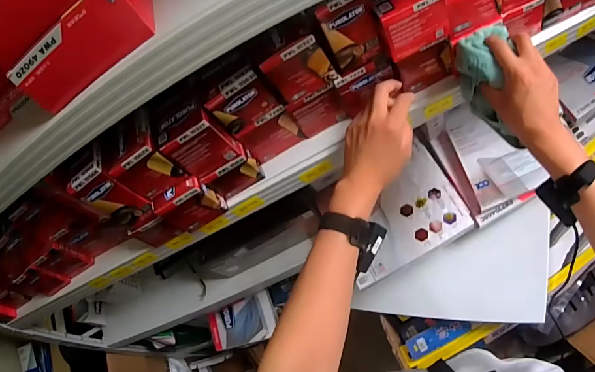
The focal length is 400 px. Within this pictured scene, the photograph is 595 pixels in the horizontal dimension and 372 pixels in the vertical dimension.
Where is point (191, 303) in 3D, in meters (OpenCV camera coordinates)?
(-0.269, 0.294, 0.949)

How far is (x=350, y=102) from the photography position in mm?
534

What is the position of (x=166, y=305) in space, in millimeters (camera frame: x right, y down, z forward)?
(-344, 310, 967)

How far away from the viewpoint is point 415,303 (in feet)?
2.733

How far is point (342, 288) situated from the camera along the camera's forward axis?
454 millimetres

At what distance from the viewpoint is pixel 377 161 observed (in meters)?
0.498

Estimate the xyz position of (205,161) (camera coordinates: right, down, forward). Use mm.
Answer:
(-121, -30, 516)

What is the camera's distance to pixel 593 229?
1.149 ft

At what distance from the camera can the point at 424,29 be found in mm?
439

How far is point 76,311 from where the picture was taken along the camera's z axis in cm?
95.4

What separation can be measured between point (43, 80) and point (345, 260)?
1.240 ft

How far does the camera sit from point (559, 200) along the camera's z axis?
407 millimetres

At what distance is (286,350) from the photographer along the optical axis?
38.8 cm

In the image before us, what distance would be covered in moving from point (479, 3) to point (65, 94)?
485 millimetres

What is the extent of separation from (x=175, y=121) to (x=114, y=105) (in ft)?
0.382
